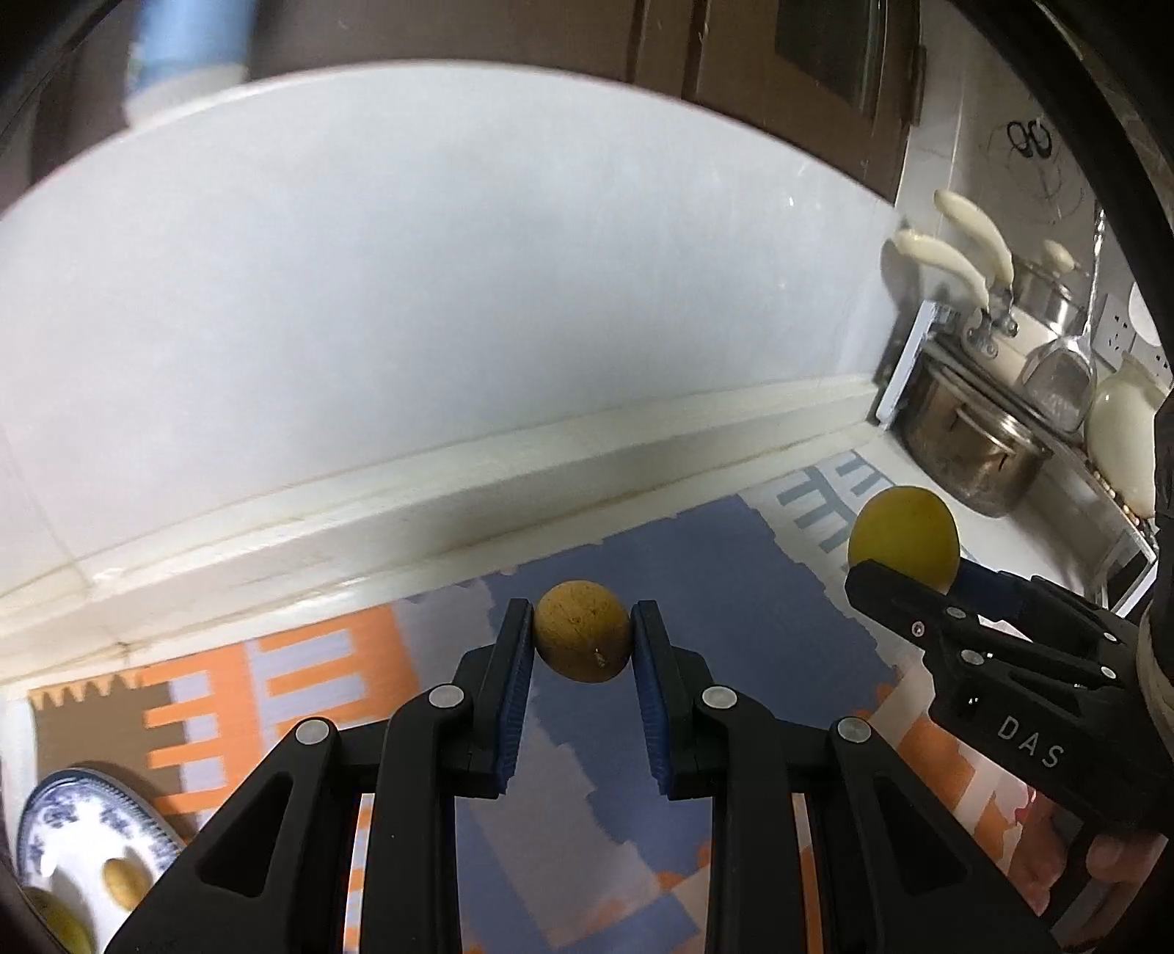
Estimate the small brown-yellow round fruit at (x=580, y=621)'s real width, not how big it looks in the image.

2.5 cm

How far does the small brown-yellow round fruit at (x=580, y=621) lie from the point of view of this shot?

10.9 cm

